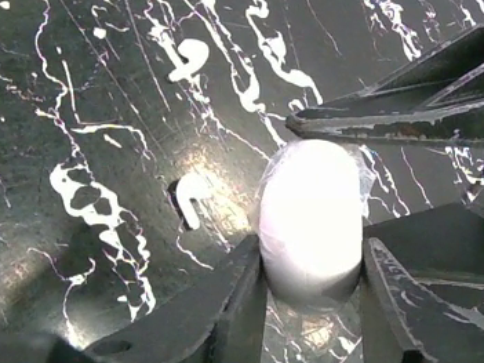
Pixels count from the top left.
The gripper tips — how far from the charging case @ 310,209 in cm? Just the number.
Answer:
2.3
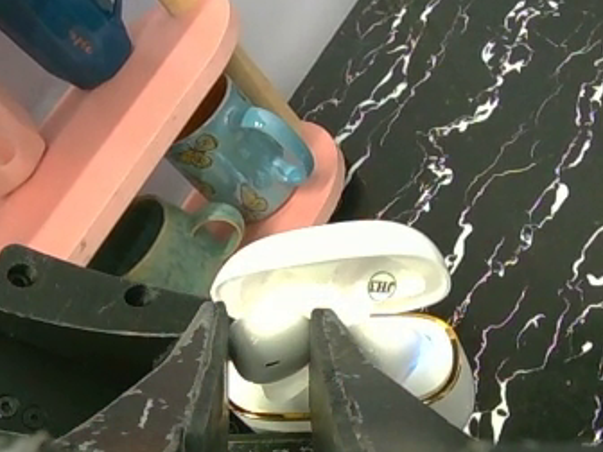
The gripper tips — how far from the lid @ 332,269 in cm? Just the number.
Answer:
1.8
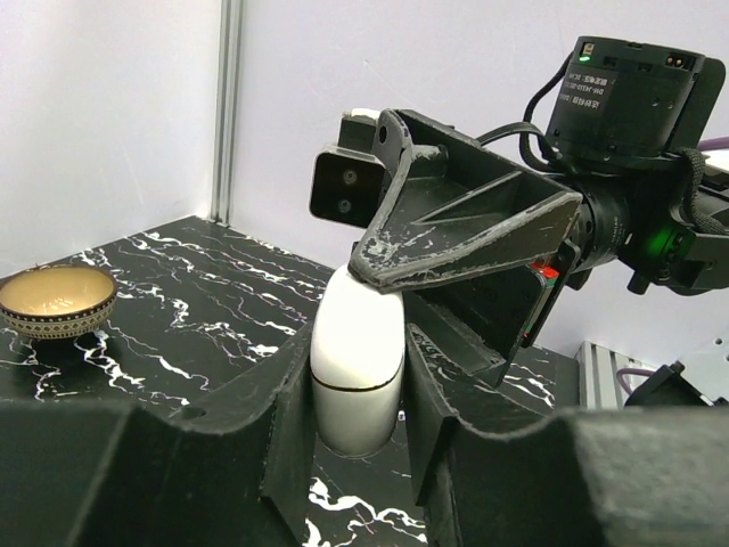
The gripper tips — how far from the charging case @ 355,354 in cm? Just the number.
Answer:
4.8
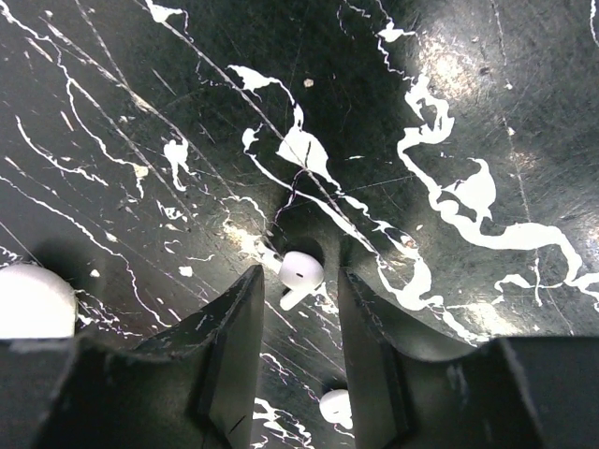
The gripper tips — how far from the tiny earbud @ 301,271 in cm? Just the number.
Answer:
0.2
